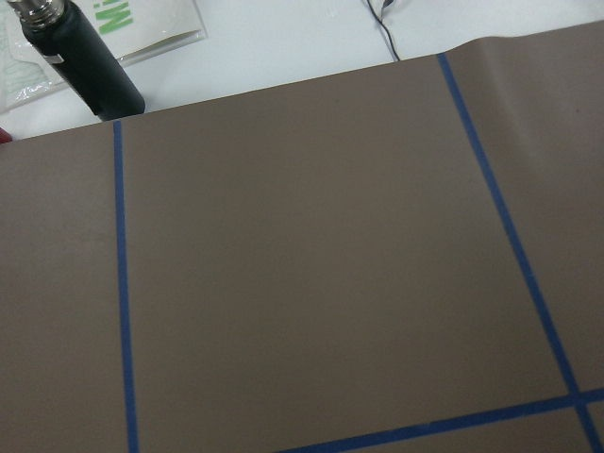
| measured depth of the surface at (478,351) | 38.9 cm |
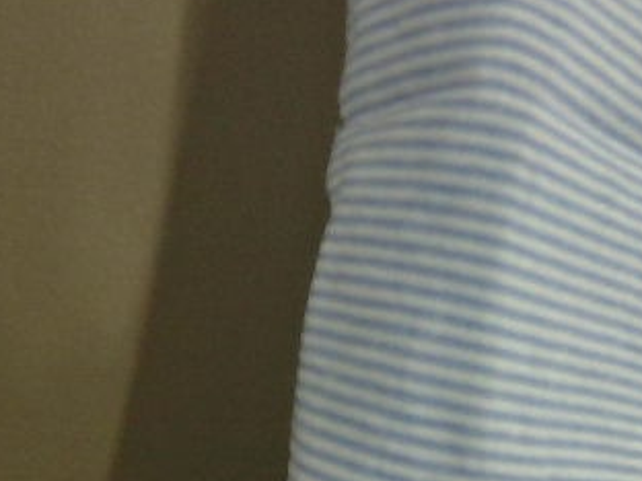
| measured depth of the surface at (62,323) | 15.0 cm |
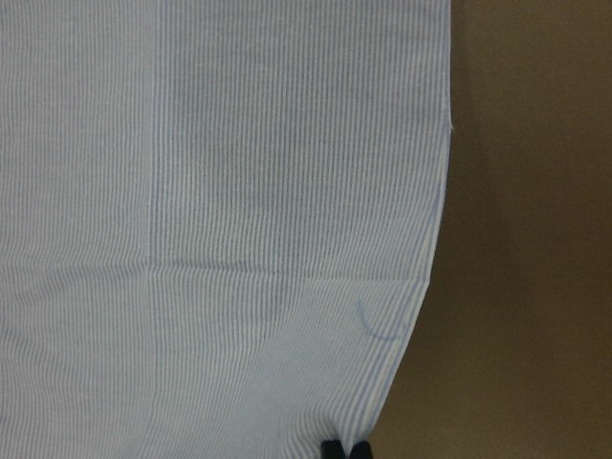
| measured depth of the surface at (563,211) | 21.0 cm |
